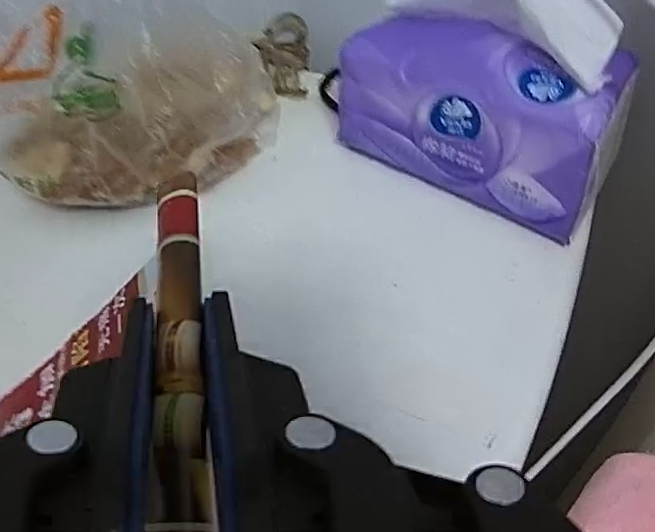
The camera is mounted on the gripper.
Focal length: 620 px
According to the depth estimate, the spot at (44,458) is 72 mm from the camera.
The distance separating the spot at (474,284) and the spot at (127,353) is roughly 186 mm.
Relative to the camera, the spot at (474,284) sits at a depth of 257 mm.
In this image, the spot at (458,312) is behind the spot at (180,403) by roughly 142 mm.
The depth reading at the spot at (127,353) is 99 mm.
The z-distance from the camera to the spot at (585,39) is 228 mm.
